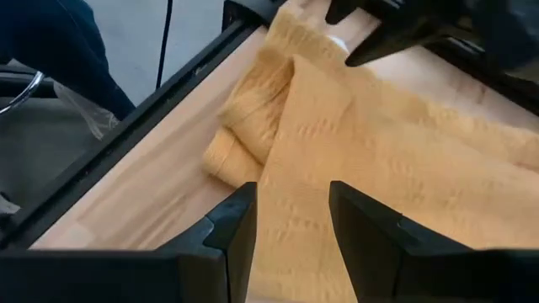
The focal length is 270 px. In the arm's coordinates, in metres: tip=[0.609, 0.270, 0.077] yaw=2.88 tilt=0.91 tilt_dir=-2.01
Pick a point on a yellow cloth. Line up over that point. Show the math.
Yellow cloth: pixel (326, 125)
Where the gripper would land: (261, 238)
Error right in the image ≈ 0.044 m
Error up in the image ≈ 0.079 m
Image right, in the arm's axes = (cos(yaw), sin(yaw)) = (cos(2.88), sin(2.88)) = (-0.966, 0.259)
Image up, in the arm's axes = (-sin(yaw), cos(yaw)) = (-0.259, -0.966)
Move = error right × image right + error up × image up = 0.044 × (-0.966, 0.259) + 0.079 × (-0.259, -0.966) = (-0.063, -0.065) m
New position = tip + move = (0.609, 0.270) + (-0.063, -0.065) = (0.546, 0.205) m
Length of the move = √((-0.063)² + (-0.065)²) = 0.091 m
Lined up already (within 0.02 m)? 0.091 ≥ 0.02, so no
